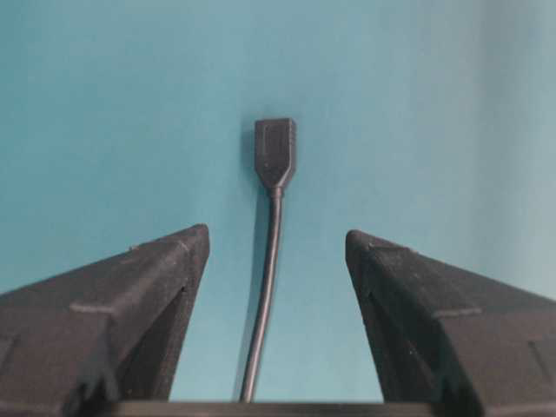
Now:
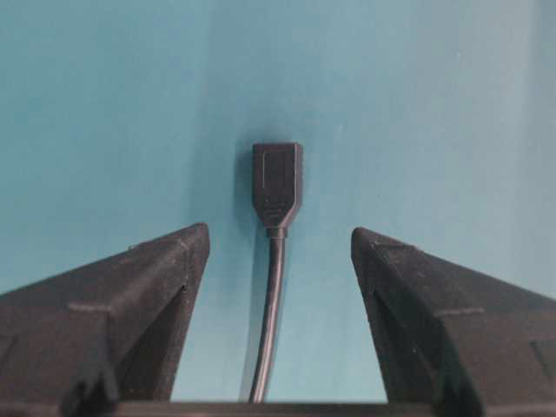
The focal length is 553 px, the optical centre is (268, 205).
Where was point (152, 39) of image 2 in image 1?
[171, 38]
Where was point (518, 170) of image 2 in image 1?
[478, 144]
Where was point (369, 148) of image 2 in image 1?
[352, 125]
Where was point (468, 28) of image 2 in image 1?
[431, 29]
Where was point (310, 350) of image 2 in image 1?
[304, 299]
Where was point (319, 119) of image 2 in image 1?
[310, 102]
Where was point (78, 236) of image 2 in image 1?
[104, 199]
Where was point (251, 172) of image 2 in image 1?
[253, 145]
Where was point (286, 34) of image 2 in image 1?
[282, 34]
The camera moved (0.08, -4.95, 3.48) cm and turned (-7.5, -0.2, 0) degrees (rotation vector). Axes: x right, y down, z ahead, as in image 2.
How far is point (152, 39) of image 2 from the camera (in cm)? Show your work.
In image 1: (171, 38)
Lens distortion: small
With the camera's turn undone = (171, 38) rotated by (7.5, 0.2, 0) degrees = (168, -45)
Parallax in y = -45 − 39 = -84 px
Pixels from centre = -45 − 205 = -250 px
Depth = (focal length × move down − pixels from centre × move ahead) / parallax = (553 × (-4.95) − (-250) × 3.48) / (-84) = (-2737.35 − (-870)) / (-84) = -1867.35 / (-84) = 22.2 cm
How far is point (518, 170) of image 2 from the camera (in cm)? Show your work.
In image 1: (478, 144)
Lens distortion: small
With the camera's turn undone = (478, 144) rotated by (7.5, 0.2, 0) degrees = (485, 69)
Parallax in y = 69 − 170 = -101 px
Pixels from centre = 69 − 205 = -136 px
Depth = (focal length × move down − pixels from centre × move ahead) / parallax = (553 × (-4.95) − (-136) × 3.48) / (-101) = (-2737.35 − (-473.28)) / (-101) = -2264.07 / (-101) = 22.4 cm
